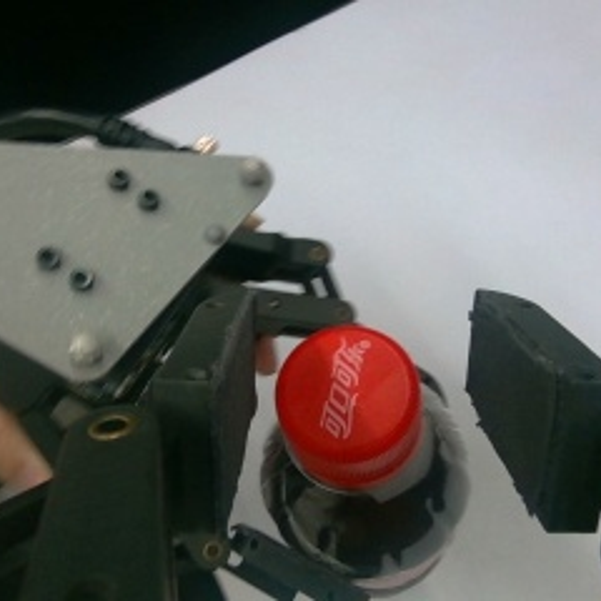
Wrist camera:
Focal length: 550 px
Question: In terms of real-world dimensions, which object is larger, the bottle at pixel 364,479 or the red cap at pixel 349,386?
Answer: The bottle.

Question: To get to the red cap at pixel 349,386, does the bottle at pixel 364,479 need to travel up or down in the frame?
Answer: Up.

